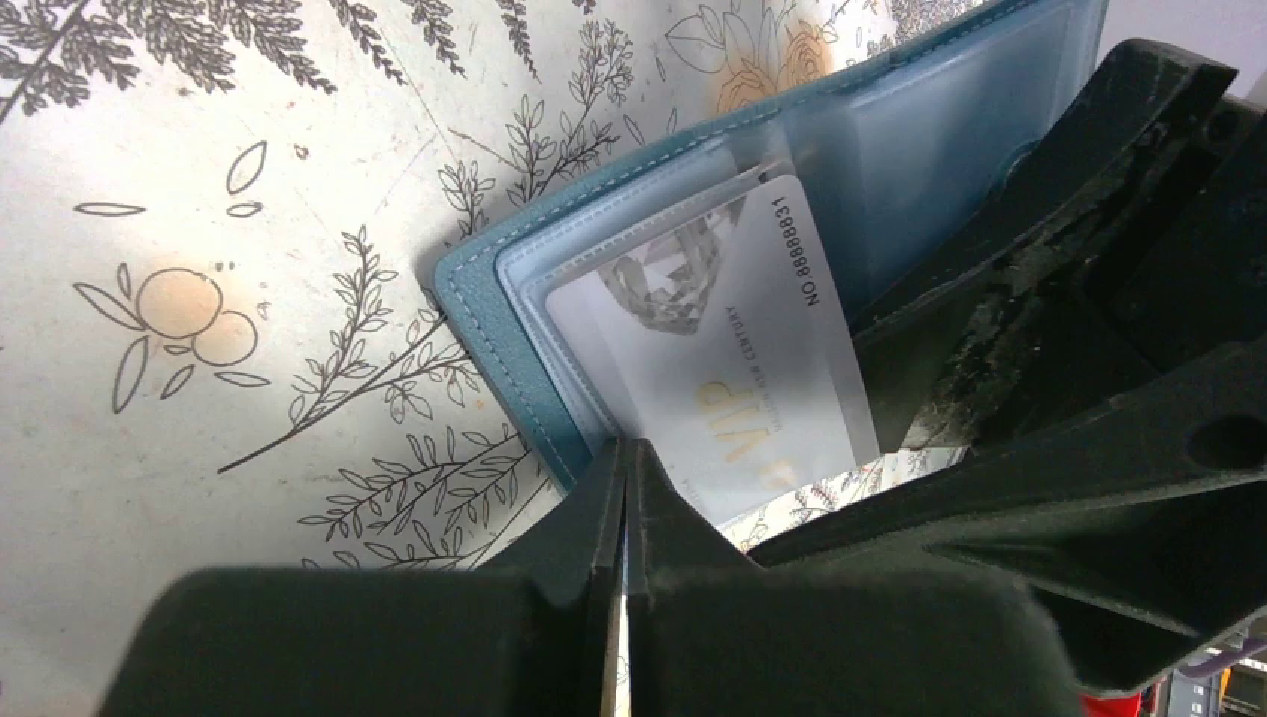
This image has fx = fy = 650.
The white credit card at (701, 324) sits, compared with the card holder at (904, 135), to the left in the photo.
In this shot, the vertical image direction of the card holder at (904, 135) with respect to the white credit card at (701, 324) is up.
